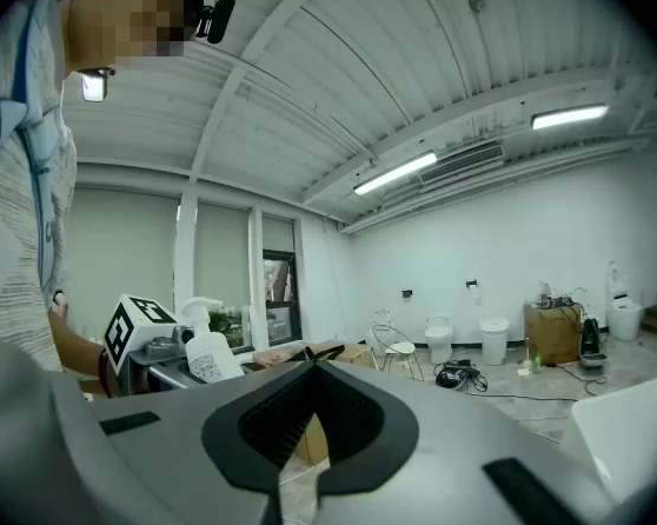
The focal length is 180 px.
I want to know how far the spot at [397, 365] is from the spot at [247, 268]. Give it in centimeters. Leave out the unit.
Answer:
253
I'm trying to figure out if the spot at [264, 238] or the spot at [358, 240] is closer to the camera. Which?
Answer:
spot at [264, 238]
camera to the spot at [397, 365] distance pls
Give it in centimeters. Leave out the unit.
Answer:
224
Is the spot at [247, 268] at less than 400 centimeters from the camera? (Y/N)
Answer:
Y
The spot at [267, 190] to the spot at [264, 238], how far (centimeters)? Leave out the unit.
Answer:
74
